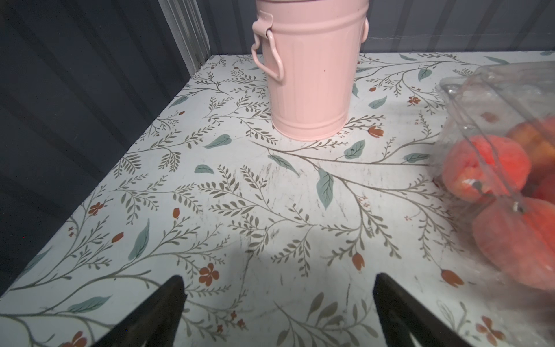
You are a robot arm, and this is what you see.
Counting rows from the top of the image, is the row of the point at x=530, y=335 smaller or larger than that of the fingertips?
Larger.

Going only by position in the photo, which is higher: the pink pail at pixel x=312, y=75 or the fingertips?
The pink pail at pixel x=312, y=75.

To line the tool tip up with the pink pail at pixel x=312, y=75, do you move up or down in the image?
Up.

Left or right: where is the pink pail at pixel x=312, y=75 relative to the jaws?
Right.

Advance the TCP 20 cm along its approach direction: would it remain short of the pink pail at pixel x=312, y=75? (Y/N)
N.

